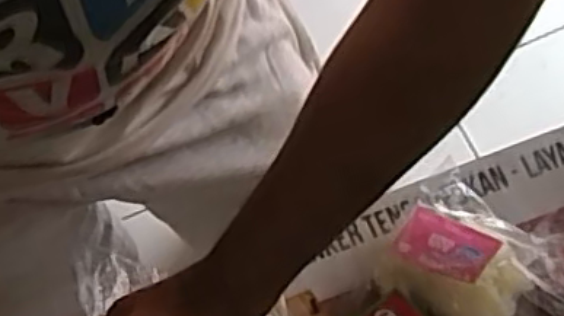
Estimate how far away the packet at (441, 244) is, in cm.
63.9
